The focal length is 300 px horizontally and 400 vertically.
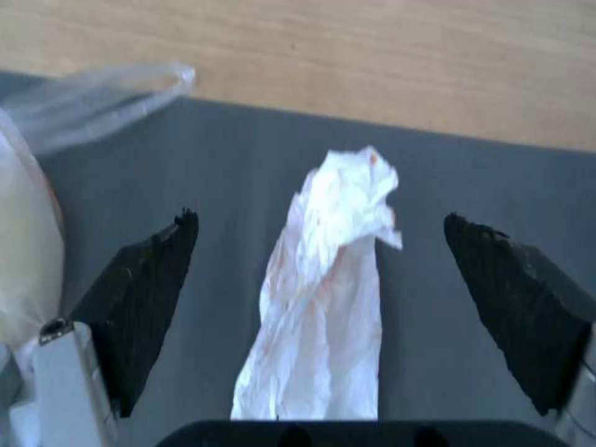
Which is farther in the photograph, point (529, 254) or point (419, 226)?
point (419, 226)

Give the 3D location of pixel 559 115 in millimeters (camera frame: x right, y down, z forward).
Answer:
(211, -65, 242)

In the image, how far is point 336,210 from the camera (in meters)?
0.11

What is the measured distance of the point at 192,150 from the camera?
0.525ft

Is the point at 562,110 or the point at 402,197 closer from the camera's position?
the point at 402,197

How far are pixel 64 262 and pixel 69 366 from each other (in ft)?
0.28

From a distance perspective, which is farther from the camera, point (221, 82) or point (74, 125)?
point (221, 82)

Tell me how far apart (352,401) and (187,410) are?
0.07 meters

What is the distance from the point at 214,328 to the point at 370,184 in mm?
80

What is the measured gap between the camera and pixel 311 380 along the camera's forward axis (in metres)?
0.11

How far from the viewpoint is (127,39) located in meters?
0.18

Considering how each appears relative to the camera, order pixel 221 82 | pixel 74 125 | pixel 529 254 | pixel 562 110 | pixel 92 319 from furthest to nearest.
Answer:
pixel 562 110 > pixel 221 82 > pixel 74 125 > pixel 529 254 > pixel 92 319

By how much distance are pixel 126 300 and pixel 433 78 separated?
9.04 inches

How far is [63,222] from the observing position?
5.24 inches

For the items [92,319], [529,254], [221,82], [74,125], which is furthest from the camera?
[221,82]

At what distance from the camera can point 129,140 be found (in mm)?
155

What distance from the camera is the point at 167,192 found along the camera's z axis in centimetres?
14.9

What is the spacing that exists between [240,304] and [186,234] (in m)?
0.04

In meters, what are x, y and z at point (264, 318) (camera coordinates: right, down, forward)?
(-0.014, 0.028, 0.121)

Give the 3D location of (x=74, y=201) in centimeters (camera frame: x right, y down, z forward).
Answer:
(-10.3, -0.8, 13.8)

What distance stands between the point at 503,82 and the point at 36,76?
1.035 feet

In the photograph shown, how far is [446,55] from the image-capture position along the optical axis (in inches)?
9.44

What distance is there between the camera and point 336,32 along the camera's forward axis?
0.727 ft
